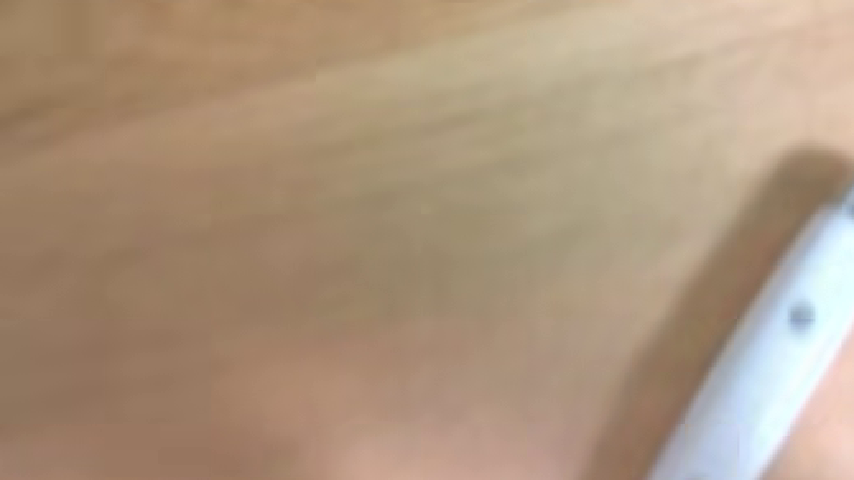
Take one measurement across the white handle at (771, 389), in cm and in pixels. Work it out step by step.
Actual size: about 1.8 cm
Edge pixels: (717, 356), (802, 408)
Size in pixels = sqrt((802 - 717)^2 + (408 - 356)^2) = 100 px
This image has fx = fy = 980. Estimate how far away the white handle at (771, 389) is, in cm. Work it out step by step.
Depth = focal length * actual size / size in pixels = 980 * 1.8 / 100 = 17.6 cm
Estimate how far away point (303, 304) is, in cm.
19.8
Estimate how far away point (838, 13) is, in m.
0.21
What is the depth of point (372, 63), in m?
0.21
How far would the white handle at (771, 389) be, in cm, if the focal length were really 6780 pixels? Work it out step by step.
Depth = focal length * actual size / size in pixels = 6780 * 1.8 / 100 = 122.0 cm
